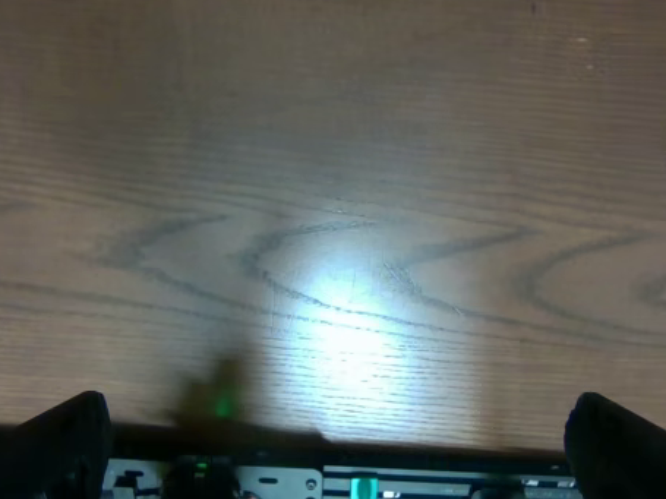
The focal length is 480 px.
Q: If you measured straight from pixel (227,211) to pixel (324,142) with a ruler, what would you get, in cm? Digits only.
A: 8.4
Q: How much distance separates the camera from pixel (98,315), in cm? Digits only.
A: 36.6
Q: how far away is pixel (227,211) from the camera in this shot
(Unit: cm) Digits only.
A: 33.9
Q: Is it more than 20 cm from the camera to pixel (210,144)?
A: yes
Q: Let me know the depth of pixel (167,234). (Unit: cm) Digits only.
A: 34.5
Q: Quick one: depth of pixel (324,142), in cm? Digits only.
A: 32.3
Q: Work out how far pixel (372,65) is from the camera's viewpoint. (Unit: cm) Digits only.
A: 30.7
